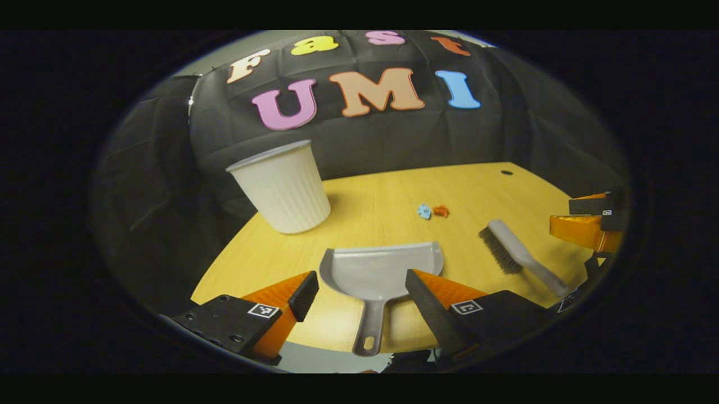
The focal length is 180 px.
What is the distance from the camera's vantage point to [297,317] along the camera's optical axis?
9.1cm

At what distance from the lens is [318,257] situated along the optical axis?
339 millimetres

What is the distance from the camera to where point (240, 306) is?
0.07 metres

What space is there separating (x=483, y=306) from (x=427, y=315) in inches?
1.56

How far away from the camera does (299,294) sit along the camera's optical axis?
0.10 m

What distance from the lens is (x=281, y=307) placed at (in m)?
0.08

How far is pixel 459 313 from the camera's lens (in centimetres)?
6.4

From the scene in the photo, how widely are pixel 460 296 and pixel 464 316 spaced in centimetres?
2.9

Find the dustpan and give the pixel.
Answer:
(381,269)

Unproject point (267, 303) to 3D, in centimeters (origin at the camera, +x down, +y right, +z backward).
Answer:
(7.1, -5.8, -8.4)

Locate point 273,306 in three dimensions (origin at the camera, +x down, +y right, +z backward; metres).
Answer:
(0.071, -0.052, -0.081)

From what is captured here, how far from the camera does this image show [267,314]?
0.07m

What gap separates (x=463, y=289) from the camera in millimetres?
94

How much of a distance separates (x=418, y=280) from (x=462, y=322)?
65mm
